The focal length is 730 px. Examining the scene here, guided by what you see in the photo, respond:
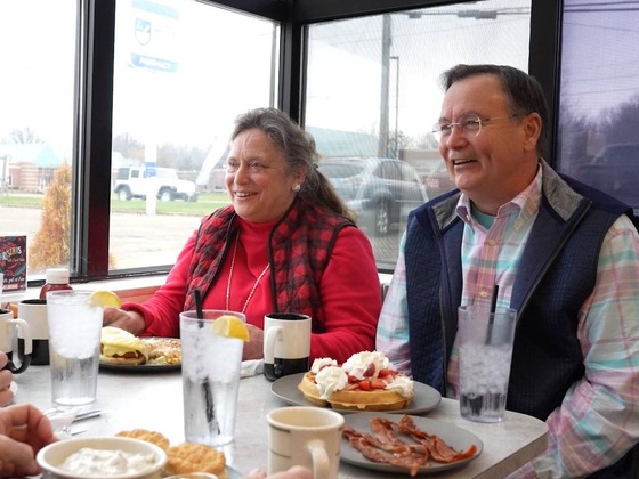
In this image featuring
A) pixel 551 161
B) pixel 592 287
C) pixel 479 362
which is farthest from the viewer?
pixel 551 161

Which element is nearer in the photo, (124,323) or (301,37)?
(124,323)

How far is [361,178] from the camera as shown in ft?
12.4

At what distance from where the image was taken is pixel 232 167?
8.70 ft

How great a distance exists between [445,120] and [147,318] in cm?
110

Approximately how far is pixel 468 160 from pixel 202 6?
6.21ft

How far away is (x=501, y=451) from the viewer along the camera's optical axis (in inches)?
47.9

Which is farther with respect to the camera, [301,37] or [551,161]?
[301,37]

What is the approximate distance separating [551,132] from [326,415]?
7.97ft

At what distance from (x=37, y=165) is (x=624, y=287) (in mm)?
2163

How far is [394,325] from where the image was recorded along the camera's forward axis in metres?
2.20

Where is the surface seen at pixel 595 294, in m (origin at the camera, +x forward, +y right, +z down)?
(1.84, 0.68, 0.14)

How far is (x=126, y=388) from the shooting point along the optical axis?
4.99ft

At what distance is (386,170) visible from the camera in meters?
3.69

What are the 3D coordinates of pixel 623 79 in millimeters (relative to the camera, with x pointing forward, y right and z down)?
(3003, 1219, -644)

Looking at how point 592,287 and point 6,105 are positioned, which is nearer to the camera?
point 592,287

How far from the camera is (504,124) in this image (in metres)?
2.10

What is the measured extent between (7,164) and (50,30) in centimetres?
58

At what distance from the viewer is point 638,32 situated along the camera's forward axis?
2.98 meters

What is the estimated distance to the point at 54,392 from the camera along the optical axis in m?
1.38

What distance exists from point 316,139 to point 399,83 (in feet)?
1.84

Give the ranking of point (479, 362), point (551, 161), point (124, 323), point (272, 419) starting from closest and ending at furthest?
1. point (272, 419)
2. point (479, 362)
3. point (124, 323)
4. point (551, 161)

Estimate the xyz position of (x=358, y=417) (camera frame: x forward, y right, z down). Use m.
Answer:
(1.31, 0.07, 0.32)
